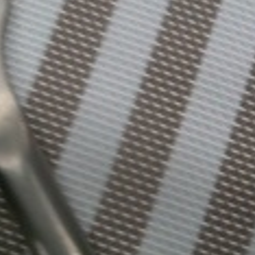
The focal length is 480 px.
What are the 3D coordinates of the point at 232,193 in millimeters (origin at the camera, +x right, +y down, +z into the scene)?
(23, 14, 105)

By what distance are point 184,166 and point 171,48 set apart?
0.087 ft

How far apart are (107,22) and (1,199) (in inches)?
1.80

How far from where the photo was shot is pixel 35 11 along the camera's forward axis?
0.106m

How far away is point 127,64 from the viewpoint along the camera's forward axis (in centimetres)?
10.6

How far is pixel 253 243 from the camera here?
0.343ft

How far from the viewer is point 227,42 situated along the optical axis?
108mm

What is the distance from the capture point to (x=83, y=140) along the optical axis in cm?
10.4

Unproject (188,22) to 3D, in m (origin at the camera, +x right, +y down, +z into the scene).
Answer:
(0.014, -0.024, 0.108)

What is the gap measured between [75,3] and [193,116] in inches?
1.46

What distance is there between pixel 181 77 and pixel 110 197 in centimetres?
3.1

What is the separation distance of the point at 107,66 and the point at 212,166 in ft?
0.105

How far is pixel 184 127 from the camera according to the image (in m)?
0.106

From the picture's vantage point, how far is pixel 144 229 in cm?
10.3

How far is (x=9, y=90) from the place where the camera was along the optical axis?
0.103 m

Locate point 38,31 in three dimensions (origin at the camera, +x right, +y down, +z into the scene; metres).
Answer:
(-0.020, -0.022, 0.106)

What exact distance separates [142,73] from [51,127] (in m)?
0.024

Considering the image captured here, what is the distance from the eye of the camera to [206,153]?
0.106 meters
